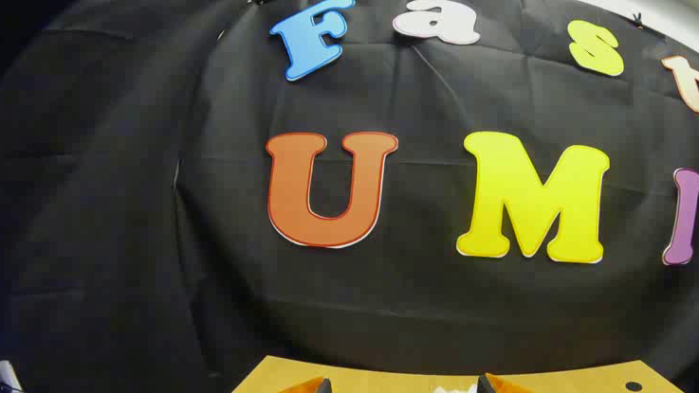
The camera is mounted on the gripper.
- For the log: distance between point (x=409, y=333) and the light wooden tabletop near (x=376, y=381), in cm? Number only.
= 15.4
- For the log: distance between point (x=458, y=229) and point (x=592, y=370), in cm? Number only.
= 56.5
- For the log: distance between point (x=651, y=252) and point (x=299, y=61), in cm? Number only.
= 104.1
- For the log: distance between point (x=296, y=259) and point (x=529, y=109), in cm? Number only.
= 65.1
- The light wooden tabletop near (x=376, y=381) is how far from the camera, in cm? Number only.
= 56.1
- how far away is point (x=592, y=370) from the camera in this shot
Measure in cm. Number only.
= 45.0
